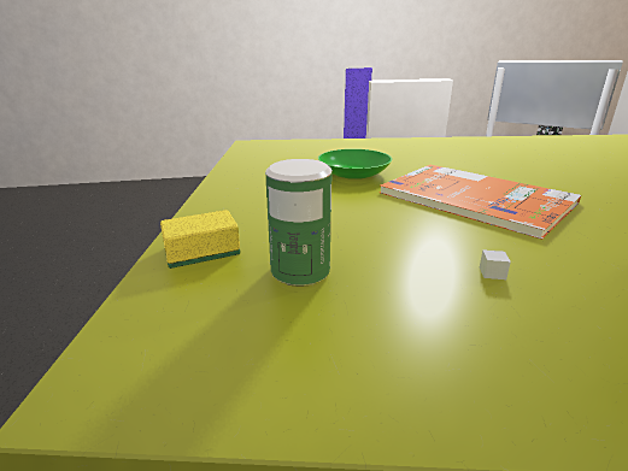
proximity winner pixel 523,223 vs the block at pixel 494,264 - the block at pixel 494,264
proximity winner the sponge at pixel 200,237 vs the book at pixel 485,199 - the sponge
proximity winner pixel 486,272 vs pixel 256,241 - pixel 486,272
